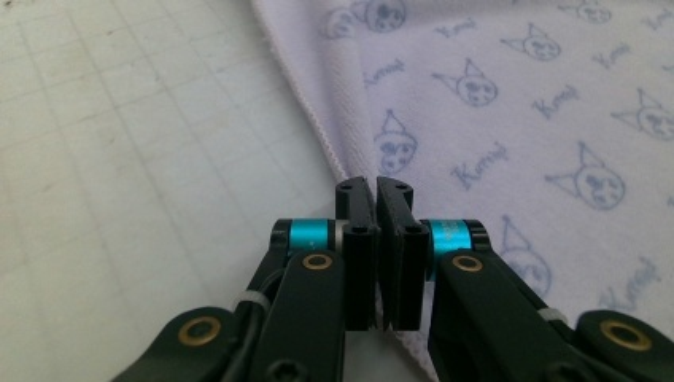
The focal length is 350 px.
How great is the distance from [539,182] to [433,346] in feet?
0.252

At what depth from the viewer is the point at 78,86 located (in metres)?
0.138

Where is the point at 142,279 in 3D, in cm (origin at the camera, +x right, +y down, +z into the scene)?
(-5.7, 2.6, 10.1)

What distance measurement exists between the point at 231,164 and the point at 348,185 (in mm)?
52

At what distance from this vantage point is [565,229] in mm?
107

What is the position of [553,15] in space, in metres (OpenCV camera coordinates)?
(0.121, -0.098, 0.192)

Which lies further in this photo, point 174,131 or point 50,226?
point 174,131

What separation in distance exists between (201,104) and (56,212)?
2.43 inches

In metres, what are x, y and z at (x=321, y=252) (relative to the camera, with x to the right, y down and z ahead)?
(-0.003, 0.013, 0.072)

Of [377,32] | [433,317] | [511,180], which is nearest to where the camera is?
[433,317]

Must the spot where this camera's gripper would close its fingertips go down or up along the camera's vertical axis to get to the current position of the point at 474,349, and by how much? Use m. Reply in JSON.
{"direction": "down", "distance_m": 0.019}

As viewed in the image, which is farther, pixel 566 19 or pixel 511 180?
pixel 566 19

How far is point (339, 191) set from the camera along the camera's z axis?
91 mm

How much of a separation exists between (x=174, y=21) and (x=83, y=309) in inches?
5.26

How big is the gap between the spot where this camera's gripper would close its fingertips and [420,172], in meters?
0.023

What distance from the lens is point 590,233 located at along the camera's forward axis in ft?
0.351

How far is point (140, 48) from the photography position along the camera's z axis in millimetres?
152

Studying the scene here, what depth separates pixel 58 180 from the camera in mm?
115

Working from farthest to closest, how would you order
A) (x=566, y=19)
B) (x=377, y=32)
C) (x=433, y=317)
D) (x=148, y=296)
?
(x=566, y=19), (x=377, y=32), (x=148, y=296), (x=433, y=317)

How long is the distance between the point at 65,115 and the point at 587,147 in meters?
0.203

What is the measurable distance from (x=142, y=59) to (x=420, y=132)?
12.3 cm

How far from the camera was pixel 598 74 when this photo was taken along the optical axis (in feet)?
0.554

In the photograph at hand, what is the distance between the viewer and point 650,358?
0.049 m

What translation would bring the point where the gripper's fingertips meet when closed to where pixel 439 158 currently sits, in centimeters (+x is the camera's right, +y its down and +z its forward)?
(2.6, -1.9, 0.7)

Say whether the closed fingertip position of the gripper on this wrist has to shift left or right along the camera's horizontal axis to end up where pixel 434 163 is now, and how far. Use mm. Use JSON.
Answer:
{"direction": "right", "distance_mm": 24}

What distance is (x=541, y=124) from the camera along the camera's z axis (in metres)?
0.142

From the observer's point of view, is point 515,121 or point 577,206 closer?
point 577,206
